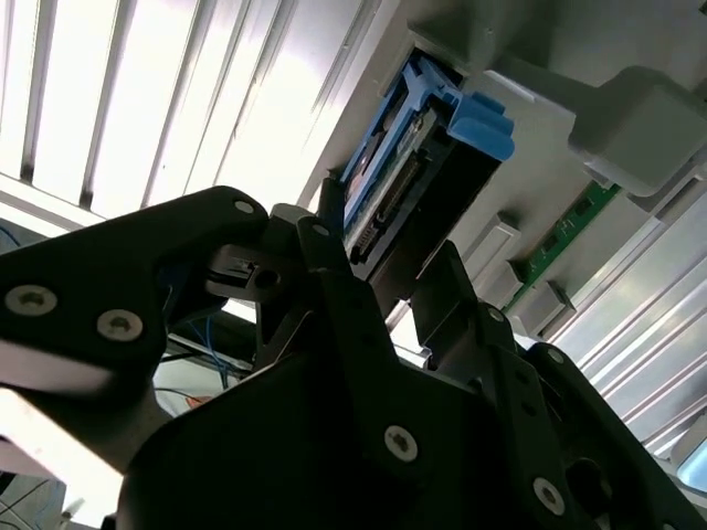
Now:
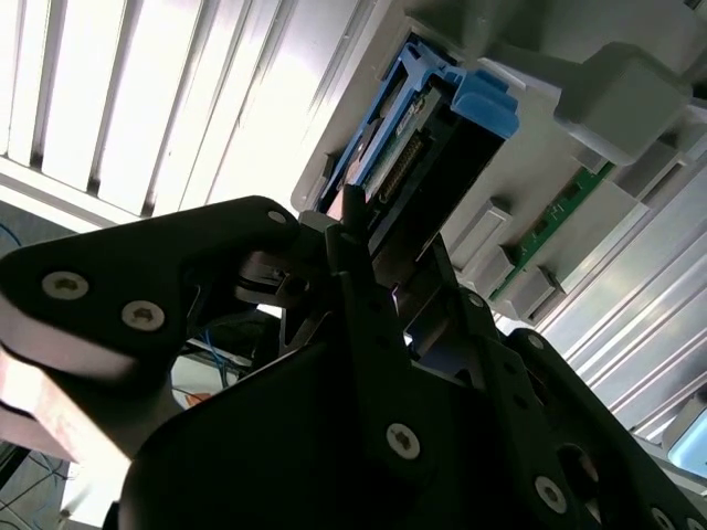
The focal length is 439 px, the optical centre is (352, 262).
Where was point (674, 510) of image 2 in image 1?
on the gripper
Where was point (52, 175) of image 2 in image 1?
[43, 188]
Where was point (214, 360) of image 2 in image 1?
[215, 363]
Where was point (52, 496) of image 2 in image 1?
[54, 497]
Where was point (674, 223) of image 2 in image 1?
[688, 237]
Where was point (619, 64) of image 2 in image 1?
[642, 91]
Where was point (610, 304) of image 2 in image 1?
[619, 318]
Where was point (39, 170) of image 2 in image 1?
[29, 183]
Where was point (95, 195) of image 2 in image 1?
[88, 209]
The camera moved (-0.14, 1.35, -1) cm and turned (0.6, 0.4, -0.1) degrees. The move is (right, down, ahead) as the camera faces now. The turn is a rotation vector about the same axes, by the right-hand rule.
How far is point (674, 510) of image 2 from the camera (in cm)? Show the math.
Same point in image 1: it moves with the camera, so can't triangulate
Depth by eye ≈ 8.3 cm
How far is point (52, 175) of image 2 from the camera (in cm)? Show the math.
Same point in image 1: (43, 188)
Lens distortion: small
Without the rotation = (43, 188) rotated by (-0.6, -0.4, 0.1) degrees = (39, 192)
Shift in y = 192 - 175 = 17 px
Pixels from centre = 192 - 262 = -70 px
Depth = (focal length * move down - pixels from centre * move ahead) / shift = (439 * 1.35 - (-70) * (-1)) / 17 = (592.65 - 70) / 17 = 522.65 / 17 = 30.7 cm
